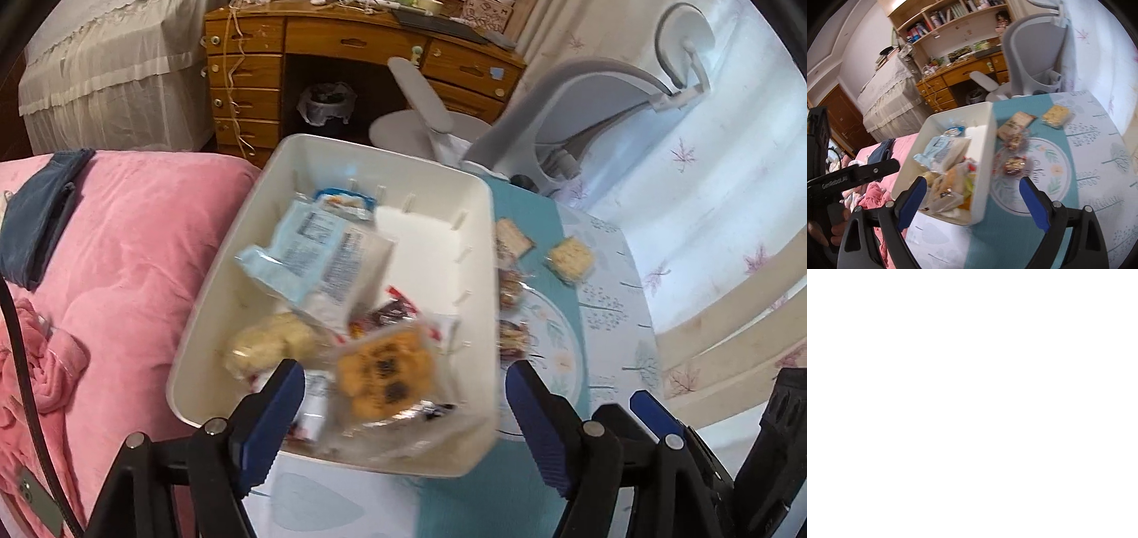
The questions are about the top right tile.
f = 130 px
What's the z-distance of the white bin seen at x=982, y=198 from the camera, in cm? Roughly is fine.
The white bin seen at x=982, y=198 sits about 23 centimetres away.
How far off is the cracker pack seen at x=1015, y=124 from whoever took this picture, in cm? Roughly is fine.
36 centimetres from the camera.
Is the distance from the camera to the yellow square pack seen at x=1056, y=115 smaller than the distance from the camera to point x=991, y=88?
Yes
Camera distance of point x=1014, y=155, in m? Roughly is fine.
It's about 0.31 metres away.
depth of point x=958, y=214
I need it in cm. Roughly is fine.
It's roughly 21 centimetres from the lens.
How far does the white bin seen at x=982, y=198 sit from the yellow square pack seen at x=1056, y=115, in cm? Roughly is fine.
The distance is about 29 centimetres.
